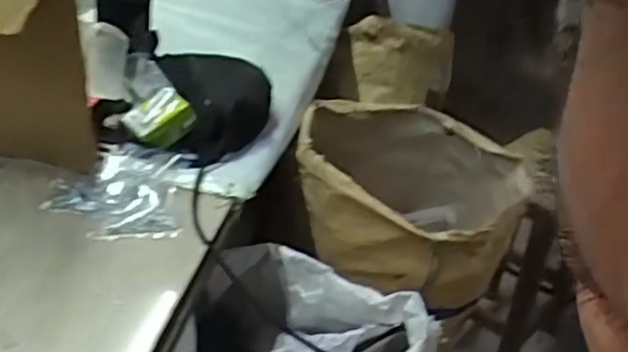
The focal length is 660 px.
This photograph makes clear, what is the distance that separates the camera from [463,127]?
1167 millimetres

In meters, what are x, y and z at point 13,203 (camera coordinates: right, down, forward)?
(-0.325, 0.030, 0.711)

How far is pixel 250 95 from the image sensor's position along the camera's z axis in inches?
37.78

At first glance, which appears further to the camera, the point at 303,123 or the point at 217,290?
the point at 303,123

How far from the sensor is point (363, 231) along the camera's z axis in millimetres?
957

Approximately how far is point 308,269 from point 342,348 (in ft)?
0.443

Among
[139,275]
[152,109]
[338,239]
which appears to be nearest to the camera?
[139,275]

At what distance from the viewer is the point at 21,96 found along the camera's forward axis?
75.4 cm

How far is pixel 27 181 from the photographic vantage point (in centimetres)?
75.1

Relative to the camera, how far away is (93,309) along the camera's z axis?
0.579 meters

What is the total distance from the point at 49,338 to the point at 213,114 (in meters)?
0.397

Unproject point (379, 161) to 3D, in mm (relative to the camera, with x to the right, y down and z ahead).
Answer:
(124, -27, 1251)

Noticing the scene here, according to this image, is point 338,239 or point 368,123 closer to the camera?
point 338,239

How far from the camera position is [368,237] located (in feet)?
3.147

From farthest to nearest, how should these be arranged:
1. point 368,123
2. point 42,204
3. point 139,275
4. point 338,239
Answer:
point 368,123 > point 338,239 > point 42,204 > point 139,275

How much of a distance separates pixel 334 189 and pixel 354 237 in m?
0.077

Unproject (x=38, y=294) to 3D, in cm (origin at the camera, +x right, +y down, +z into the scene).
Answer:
(-24.5, 10.5, 58.6)

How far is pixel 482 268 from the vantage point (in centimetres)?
97.6

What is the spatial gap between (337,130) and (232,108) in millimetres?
323

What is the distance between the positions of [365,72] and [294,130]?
79.2 centimetres

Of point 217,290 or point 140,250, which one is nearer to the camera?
point 140,250

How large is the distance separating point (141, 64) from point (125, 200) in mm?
244

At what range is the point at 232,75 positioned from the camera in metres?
0.953
